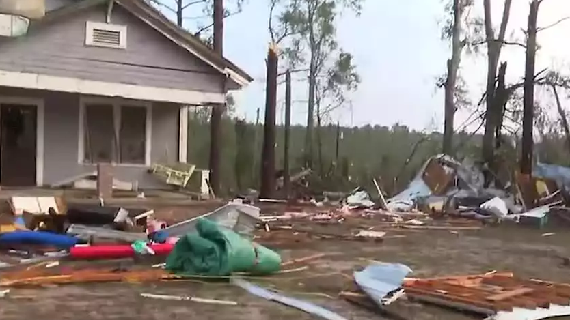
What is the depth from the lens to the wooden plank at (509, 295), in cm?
458.2
